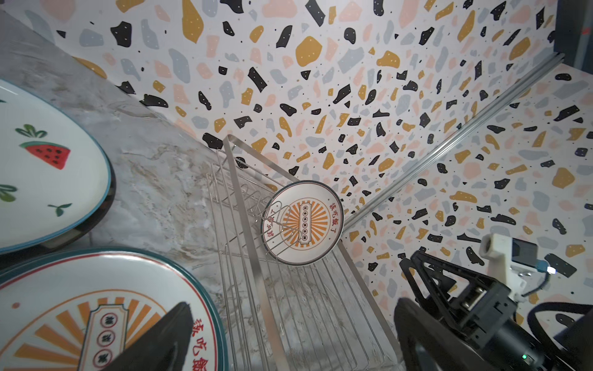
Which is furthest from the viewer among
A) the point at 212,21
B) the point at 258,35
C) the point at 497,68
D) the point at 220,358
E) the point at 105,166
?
the point at 497,68

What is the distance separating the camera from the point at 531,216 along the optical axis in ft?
2.073

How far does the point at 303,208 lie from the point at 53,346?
0.372 metres

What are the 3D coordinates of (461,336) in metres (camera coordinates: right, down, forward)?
(0.188, 0.146, 0.230)

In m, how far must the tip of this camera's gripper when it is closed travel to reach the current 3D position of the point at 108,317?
0.181

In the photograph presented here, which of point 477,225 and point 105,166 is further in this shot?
point 477,225

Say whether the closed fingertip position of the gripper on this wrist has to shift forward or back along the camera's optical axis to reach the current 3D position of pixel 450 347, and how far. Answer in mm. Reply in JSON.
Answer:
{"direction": "back", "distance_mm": 29}

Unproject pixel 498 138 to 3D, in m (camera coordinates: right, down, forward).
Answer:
(0.738, -0.194, 0.746)

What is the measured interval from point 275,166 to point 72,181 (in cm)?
33.3

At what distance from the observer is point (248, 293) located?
1.108ft

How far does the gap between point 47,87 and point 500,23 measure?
1.036 metres

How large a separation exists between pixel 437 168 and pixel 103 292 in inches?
39.79

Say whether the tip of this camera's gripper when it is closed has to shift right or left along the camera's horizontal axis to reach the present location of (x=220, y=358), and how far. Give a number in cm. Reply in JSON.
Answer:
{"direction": "left", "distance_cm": 7.4}

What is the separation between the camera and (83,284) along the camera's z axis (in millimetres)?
175

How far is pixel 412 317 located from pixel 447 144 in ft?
3.151

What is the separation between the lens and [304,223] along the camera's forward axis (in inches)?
17.20

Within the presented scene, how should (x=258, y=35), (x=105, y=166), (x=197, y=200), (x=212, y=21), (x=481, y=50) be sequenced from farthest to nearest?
(x=481, y=50) > (x=258, y=35) > (x=212, y=21) > (x=197, y=200) > (x=105, y=166)

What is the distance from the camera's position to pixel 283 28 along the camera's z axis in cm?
46.2

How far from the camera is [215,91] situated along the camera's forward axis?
19.74 inches

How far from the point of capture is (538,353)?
0.226 metres

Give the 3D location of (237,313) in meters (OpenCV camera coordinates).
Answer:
(-0.082, 0.162, 0.306)

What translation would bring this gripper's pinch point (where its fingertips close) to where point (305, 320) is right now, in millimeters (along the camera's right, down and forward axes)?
(26, 178, 312)

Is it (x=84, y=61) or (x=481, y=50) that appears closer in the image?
(x=84, y=61)

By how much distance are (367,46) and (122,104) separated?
57.0 cm

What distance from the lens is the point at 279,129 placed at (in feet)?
1.996

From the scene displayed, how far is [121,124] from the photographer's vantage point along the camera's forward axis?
0.362 m

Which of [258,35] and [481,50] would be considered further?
[481,50]
